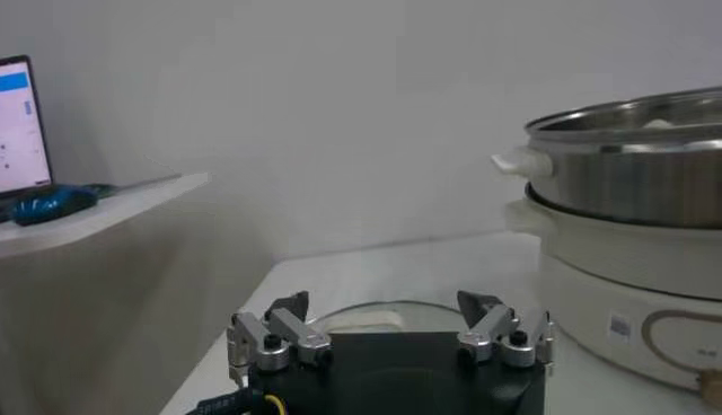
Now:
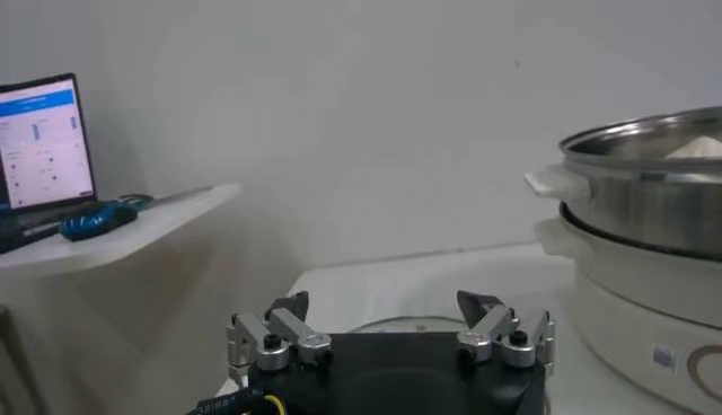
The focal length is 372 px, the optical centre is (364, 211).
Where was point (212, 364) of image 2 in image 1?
[182, 361]
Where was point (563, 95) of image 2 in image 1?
[530, 84]
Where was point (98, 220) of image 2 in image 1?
[53, 204]
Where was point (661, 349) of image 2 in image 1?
[617, 317]
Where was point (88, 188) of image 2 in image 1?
[45, 177]
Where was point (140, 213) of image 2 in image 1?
[100, 200]
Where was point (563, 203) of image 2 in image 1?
[528, 183]
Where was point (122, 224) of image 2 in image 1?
[79, 210]
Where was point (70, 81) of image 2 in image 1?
[23, 64]
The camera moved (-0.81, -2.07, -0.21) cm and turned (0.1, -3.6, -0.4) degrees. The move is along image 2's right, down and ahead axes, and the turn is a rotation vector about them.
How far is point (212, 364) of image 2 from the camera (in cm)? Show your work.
Match in image 1: (182, 361)
Lens distortion: small
Without the rotation = (182, 361) rotated by (-0.1, 3.6, 0.4) degrees = (209, 356)
Shift in y = 356 - 364 = -8 px, too small to triangulate
Depth by eye ≈ 89.3 cm
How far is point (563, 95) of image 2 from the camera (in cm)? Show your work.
Match in image 1: (530, 84)
Lens distortion: small
Without the rotation = (530, 84) rotated by (-0.1, 3.6, 0.4) degrees = (560, 82)
Shift in y = 82 - 95 = -13 px
Pixels from centre = 82 - 211 = -129 px
Depth = (focal length * move down - pixels from centre * move ahead) / shift = (372 * (-2.07) - (-129) * (-0.21)) / (-13) = (-770.04 - 27.09) / (-13) = -797.13 / (-13) = 61.3 cm
